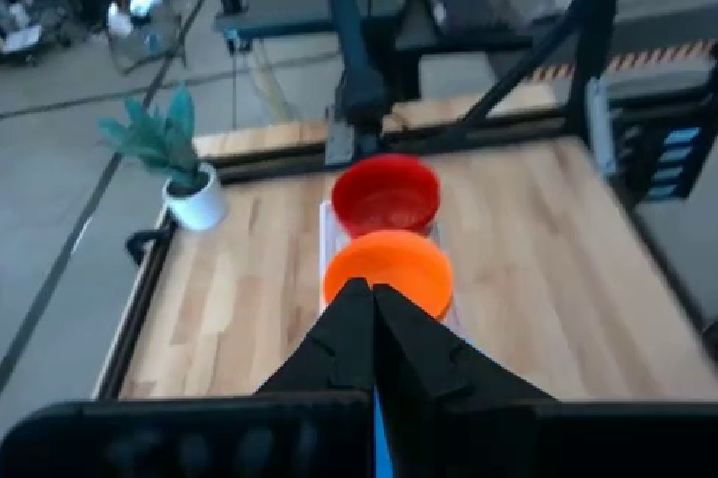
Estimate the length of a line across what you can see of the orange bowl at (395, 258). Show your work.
Actual size ≈ 11.4 cm
Edges: (332, 261), (451, 279)
Size in pixels = √((451 − 332)² + (279 − 261)²) = 120 px
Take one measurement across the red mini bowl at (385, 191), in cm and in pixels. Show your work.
Actual size ≈ 12.3 cm
Edges: (331, 196), (438, 194)
Size in pixels = √((438 − 331)² + (196 − 194)²) = 107 px
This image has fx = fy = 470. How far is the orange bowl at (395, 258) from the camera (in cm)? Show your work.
Distance from the camera = focal length × actual size / size in pixels = 470 × 11.4 / 120 = 44.6 cm
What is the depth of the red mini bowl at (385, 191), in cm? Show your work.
Distance from the camera = focal length × actual size / size in pixels = 470 × 12.3 / 107 = 54.0 cm
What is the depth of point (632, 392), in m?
0.513
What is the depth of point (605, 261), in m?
0.633
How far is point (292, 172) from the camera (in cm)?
88.5
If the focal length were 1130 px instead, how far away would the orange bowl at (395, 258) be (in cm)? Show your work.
Distance from the camera = focal length × actual size / size in pixels = 1130 × 11.4 / 120 = 107.3 cm
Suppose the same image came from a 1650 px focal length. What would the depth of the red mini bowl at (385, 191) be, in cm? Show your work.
Distance from the camera = focal length × actual size / size in pixels = 1650 × 12.3 / 107 = 189.7 cm
